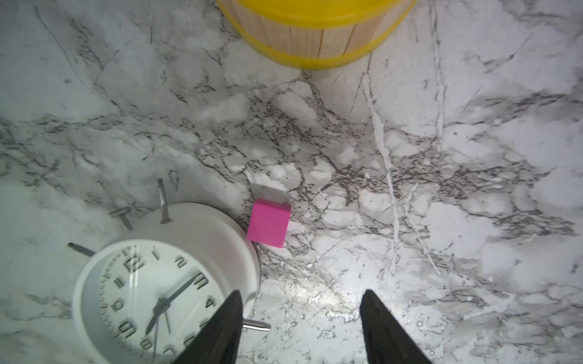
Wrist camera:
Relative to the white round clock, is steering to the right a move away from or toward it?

away from

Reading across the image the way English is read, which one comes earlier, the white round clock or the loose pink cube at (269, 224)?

the white round clock

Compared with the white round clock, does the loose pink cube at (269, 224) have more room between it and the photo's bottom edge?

yes

